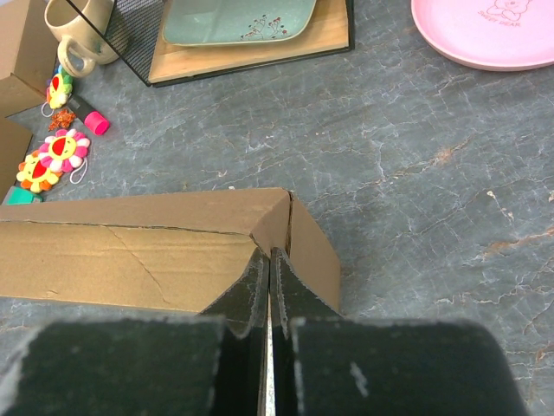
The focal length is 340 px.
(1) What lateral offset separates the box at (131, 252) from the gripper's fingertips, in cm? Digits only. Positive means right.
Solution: -8.0
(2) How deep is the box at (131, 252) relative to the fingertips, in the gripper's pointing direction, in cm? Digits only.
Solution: 2.5
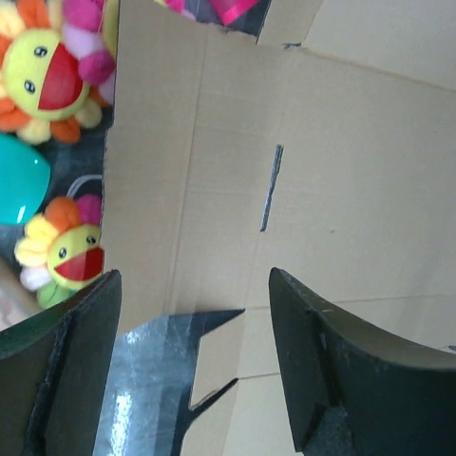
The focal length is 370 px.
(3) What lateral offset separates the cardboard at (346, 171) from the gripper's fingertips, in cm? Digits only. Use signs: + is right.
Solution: 11.1
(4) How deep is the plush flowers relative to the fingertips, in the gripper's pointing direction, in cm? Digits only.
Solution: 7.6
